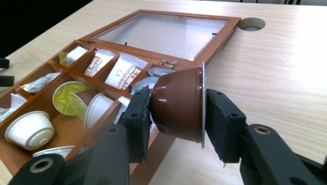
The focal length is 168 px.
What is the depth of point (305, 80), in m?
0.223
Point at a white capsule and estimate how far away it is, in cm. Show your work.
Pixel: (30, 128)
Edge pixels: (22, 115), (35, 149)
Span in the image = sqrt((35 - 22)^2 + (149 - 115)^2) = 36 px
True span: about 4.8 cm
Depth = focal length * true span / span in the image = 168 * 4.8 / 36 = 22.4 cm
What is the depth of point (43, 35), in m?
0.506
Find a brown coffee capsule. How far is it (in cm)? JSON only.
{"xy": [177, 105], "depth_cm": 9.2}
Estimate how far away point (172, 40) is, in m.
0.315
